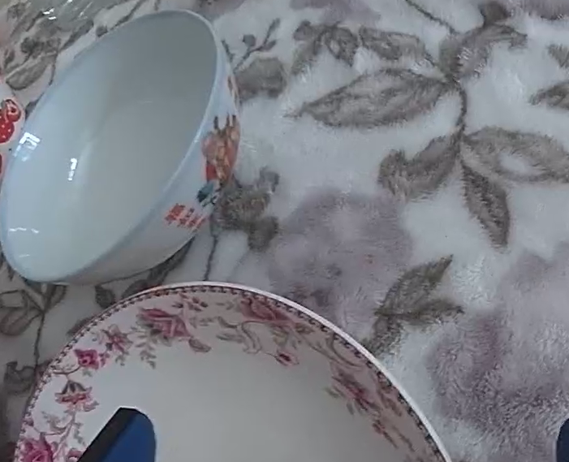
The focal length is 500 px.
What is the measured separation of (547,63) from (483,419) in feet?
0.420

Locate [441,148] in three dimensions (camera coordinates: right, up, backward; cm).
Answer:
(5.4, 2.9, -16.5)

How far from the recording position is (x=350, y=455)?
0.447 ft

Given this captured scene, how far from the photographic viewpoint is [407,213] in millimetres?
162

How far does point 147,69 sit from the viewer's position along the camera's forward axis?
20.4 centimetres

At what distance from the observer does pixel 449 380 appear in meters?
0.136

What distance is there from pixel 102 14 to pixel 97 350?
0.262 meters

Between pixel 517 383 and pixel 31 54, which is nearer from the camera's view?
pixel 517 383

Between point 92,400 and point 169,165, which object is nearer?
point 92,400

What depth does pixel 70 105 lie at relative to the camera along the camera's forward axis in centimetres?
21.0

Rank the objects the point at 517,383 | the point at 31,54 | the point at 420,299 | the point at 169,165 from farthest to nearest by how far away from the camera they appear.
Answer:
the point at 31,54 > the point at 169,165 > the point at 420,299 > the point at 517,383

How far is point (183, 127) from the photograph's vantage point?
0.198 m

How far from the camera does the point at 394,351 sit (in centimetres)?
14.6

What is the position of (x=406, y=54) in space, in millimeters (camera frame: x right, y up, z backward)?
(47, 71, -187)

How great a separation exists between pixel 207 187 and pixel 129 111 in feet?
0.270

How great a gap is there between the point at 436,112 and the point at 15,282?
0.233 m

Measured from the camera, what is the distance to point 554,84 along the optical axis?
0.155m

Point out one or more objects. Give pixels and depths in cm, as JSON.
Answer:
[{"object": "white bowl", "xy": [112, 151], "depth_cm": 21.4}]
